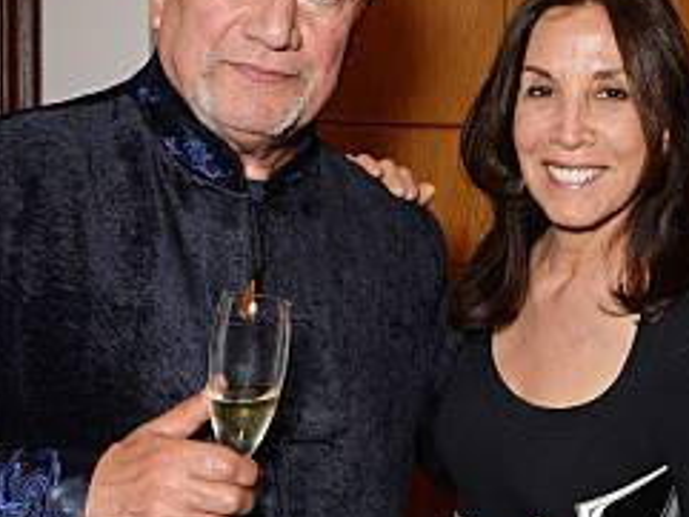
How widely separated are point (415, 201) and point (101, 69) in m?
2.13

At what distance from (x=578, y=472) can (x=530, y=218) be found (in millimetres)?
442

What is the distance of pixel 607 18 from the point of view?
175 centimetres

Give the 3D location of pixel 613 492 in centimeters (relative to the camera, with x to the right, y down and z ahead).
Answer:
(31, 27, 161)

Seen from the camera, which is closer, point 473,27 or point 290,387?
point 290,387

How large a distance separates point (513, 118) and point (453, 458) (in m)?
0.46

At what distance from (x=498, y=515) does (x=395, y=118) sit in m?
1.35

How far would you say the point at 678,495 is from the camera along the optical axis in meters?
1.62

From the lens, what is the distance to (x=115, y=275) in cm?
147

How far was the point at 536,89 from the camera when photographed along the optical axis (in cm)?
181

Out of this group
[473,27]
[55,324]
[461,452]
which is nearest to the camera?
[55,324]

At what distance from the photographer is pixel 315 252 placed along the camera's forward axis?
5.28 feet

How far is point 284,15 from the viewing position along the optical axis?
1.53m

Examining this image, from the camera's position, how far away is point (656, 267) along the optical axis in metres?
1.75

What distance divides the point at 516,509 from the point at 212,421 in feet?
1.72

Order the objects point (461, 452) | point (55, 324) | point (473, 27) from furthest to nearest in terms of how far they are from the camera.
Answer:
point (473, 27) > point (461, 452) > point (55, 324)

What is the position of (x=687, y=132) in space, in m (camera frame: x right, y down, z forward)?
(0.43, -0.16, 1.77)

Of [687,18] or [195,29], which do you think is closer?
[195,29]

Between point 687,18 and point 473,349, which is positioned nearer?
point 473,349

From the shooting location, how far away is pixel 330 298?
5.23 feet

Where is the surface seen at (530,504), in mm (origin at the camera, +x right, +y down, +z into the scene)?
(219, 291, 1653)

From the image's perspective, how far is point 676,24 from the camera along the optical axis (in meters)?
1.76

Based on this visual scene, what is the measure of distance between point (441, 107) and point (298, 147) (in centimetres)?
130
